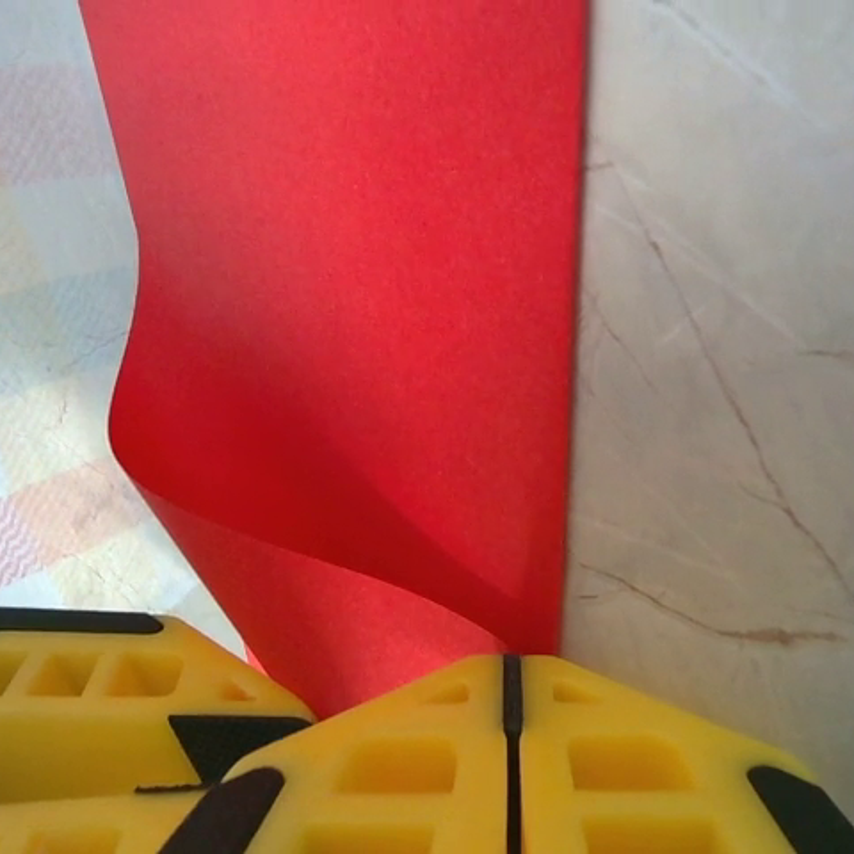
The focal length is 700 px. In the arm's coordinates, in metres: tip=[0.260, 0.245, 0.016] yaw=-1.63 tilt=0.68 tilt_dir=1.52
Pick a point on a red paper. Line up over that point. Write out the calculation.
Red paper: pixel (342, 404)
Spot straight below the gripper: (547, 660)
Offset right in the picture ≈ -0.035 m
Offset up in the picture ≈ 0.030 m
Picture right, in the arm's axes = (cos(yaw), sin(yaw)) = (cos(-1.63), sin(-1.63)) = (-0.059, -0.998)
Picture up, in the arm's axes = (-sin(yaw), cos(yaw)) = (0.998, -0.059)
Move = offset right × picture right + offset up × picture up = -0.035 × (-0.059, -0.998) + 0.030 × (0.998, -0.059) = (0.032, 0.033) m
Goal = tip + move = (0.260, 0.245) + (0.032, 0.033) = (0.292, 0.278) m
Distance to move = √(0.032² + 0.033²) = 0.046 m
Lined up before moving (within 0.02 m)? 0.046 ≥ 0.02, so no
